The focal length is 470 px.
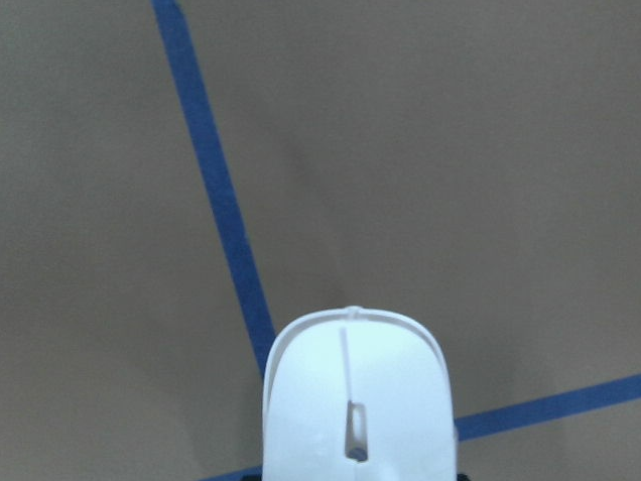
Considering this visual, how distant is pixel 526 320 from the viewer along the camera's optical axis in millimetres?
181

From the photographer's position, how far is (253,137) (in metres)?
0.173

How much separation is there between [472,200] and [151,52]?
0.424 ft

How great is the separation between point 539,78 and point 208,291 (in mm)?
146

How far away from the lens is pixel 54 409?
19.3 cm

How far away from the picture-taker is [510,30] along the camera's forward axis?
16.5 centimetres

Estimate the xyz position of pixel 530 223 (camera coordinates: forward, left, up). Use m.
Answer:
(0.175, -0.079, 0.006)

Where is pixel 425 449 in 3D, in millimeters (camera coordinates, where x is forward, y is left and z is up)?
(145, -33, -65)

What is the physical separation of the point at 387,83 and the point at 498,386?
0.125 m

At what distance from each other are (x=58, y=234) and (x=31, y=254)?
0.046 feet

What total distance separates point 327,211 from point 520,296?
0.082 metres

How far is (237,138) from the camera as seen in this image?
0.569ft

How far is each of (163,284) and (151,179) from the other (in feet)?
0.134

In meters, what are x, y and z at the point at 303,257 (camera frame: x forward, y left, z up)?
(0.179, 0.006, -0.007)

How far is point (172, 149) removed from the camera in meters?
0.175

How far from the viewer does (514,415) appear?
0.613 feet

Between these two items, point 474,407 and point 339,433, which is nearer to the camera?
point 339,433

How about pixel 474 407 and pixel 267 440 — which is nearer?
pixel 267 440

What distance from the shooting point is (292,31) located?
16.7 centimetres

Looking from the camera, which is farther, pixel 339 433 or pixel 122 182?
pixel 122 182

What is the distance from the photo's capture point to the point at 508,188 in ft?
0.570
